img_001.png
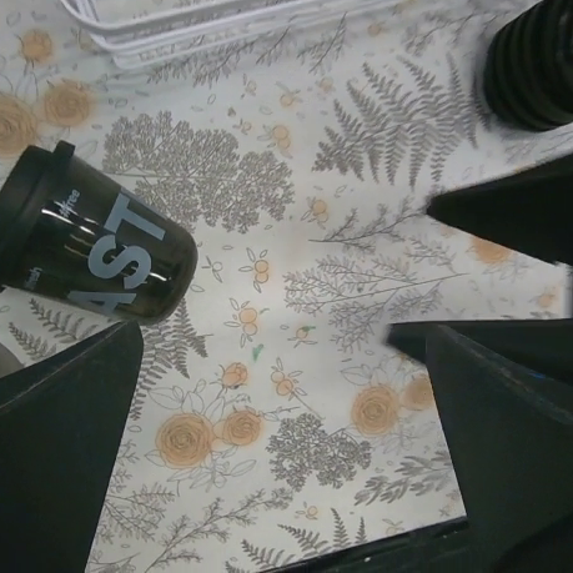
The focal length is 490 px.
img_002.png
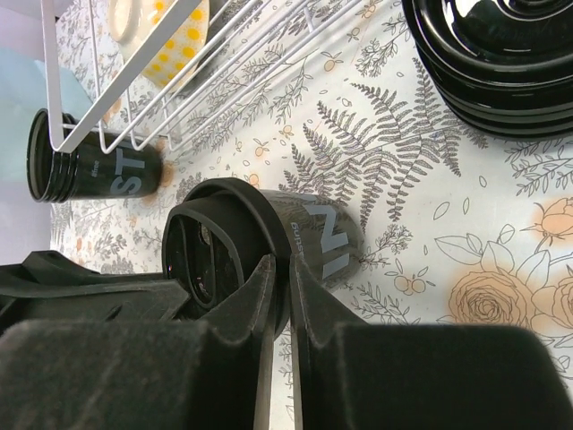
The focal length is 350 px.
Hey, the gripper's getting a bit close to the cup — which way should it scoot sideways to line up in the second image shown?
Left
